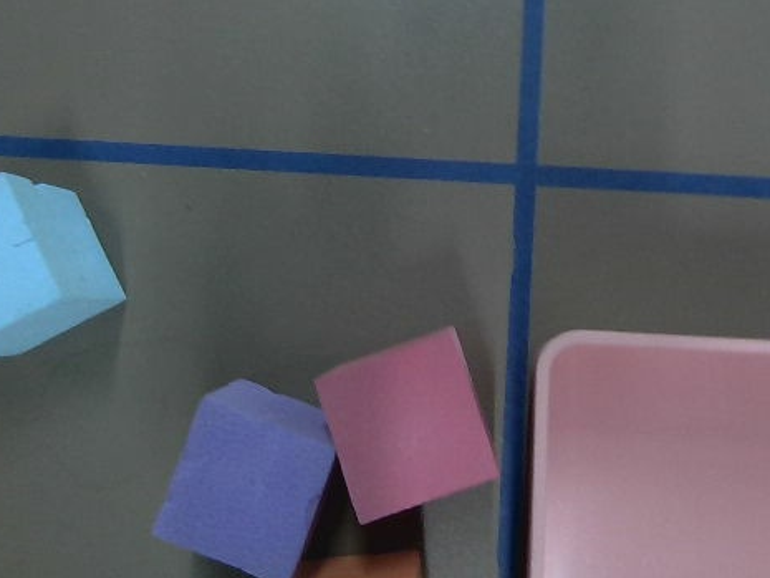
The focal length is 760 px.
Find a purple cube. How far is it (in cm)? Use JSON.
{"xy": [255, 462], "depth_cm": 30.8}
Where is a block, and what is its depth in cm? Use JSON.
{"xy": [2, 267], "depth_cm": 31.7}
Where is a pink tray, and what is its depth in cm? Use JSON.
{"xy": [731, 484], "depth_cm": 35.4}
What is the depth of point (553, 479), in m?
0.358
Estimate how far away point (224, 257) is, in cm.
37.2
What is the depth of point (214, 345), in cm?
36.9
